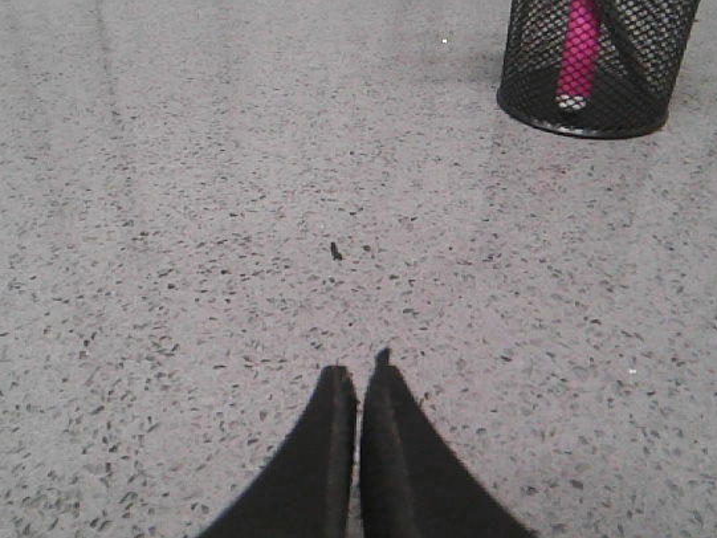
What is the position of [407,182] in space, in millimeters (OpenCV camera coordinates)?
(20, -35, 261)

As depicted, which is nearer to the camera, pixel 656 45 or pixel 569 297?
pixel 569 297

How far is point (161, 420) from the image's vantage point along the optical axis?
167 millimetres

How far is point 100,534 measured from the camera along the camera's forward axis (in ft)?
0.472

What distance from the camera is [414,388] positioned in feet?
0.576

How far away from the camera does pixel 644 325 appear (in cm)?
19.6

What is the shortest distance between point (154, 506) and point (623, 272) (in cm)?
15.7

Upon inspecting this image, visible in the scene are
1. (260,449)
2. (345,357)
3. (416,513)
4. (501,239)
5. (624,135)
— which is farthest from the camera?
(624,135)

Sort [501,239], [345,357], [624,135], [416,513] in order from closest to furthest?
[416,513] < [345,357] < [501,239] < [624,135]

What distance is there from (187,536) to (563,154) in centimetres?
21.4

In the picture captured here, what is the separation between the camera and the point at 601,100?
28.2 cm

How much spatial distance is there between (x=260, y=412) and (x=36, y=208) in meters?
0.134

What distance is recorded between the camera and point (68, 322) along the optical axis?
0.195 meters

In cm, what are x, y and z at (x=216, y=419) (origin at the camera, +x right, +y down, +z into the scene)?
(-3.6, 3.8, 16.8)

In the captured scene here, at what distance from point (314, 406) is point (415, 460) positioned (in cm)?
1.9

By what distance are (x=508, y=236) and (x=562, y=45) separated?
101mm

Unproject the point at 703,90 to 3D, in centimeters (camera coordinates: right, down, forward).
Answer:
(18.1, -9.3, 33.9)

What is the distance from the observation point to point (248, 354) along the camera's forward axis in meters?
0.185

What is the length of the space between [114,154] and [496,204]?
161 millimetres

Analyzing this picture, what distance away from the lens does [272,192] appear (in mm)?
253

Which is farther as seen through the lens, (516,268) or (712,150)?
(712,150)

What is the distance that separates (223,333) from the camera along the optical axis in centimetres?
19.2
